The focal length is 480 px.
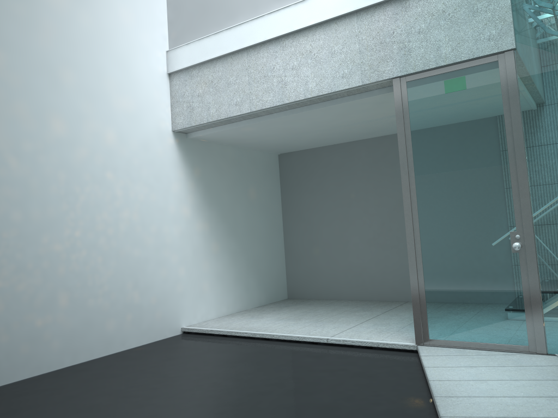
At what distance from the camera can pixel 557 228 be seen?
3128 millimetres

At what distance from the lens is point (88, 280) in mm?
4116

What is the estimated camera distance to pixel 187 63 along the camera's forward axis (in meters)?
4.97

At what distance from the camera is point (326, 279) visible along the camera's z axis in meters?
6.28

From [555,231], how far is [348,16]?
7.43 ft

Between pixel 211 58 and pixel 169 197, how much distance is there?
4.83ft

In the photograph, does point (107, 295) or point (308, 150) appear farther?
point (308, 150)

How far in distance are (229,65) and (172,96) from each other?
802mm

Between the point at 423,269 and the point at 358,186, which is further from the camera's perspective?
the point at 358,186

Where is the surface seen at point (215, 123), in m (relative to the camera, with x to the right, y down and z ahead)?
(-0.64, -0.70, 4.90)

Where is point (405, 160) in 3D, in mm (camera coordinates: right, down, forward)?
(970, -241, 3699)

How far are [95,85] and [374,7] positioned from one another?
2531mm

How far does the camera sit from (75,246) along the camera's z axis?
4050 millimetres

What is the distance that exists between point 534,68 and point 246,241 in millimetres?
3752

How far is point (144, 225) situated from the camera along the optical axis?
15.3 feet

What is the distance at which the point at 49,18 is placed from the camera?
406cm

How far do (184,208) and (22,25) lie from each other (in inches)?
88.3

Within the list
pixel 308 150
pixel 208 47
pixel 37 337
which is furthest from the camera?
pixel 308 150

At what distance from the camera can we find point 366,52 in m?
3.89

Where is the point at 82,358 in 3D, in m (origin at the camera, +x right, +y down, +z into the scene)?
(-1.63, 1.38, 3.99)

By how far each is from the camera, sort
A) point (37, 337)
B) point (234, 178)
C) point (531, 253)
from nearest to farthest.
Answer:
point (531, 253)
point (37, 337)
point (234, 178)

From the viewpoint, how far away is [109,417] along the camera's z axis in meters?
2.68

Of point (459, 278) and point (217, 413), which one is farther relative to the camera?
point (459, 278)
